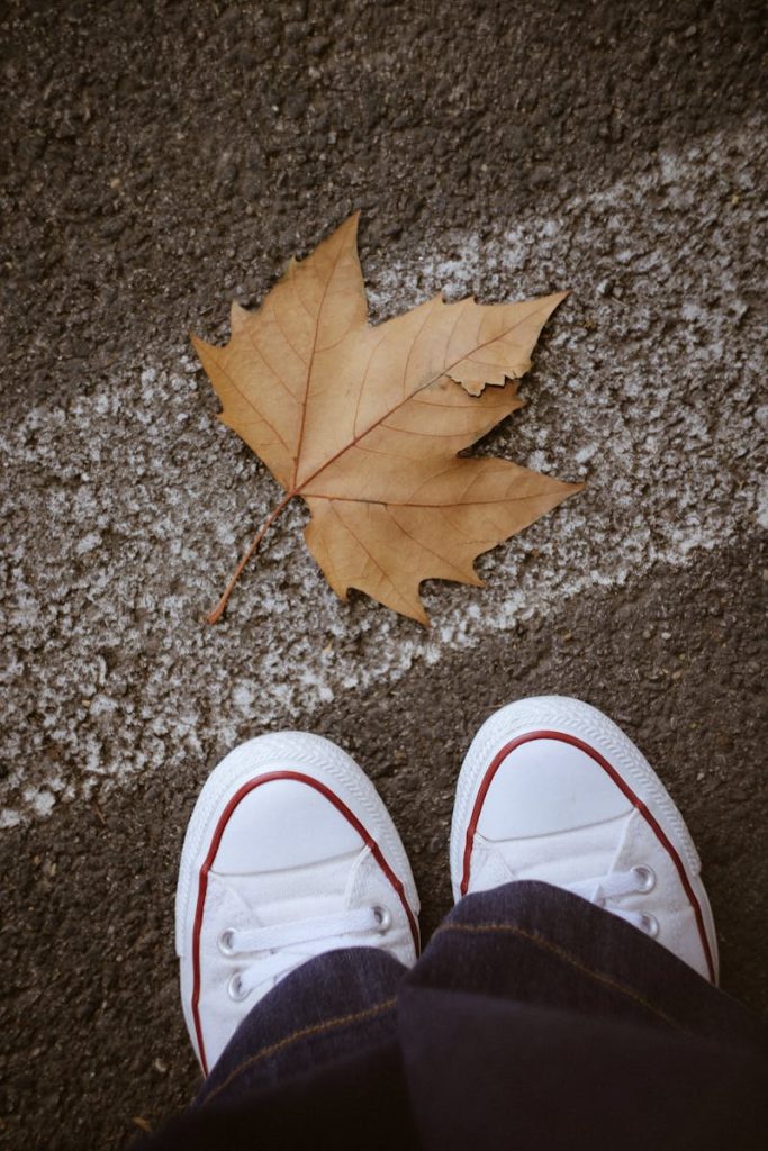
Input: How far would I have to move to get from the white sneaker located at (282, 878) to the dry maple leaf located at (382, 423) in a straight line? Reply in plain English.
Output: I get 7.5 inches.
Input: Please tell me the depth of the white sneaker located at (282, 878) as seen from the camera. Reply in plain English.
Output: I'd say 14.8 inches.
Input: Camera distance of the rubber sole located at (237, 779)? Reply in plain English.
Output: The depth is 14.5 inches.
Input: Tell me the distance from the camera to the dry maple leaf. Reply in plain English.
Output: Somewhere near 13.4 inches.
Input: what is distance of the spot at (651, 373) to the camera
Reply in plain English.
Output: Close to 14.7 inches.
Input: How far does the spot at (762, 166) sit from the rubber sole located at (237, 779)? Reply in plain English.
Output: Estimated: 13.0 inches.
Input: Can you tell how far the spot at (762, 166) is from the camera? Reply in plain English.
Output: It's 14.6 inches away.
Input: please estimate depth for the spot at (644, 371)
Reply in plain English.
Output: I'd estimate 14.7 inches.
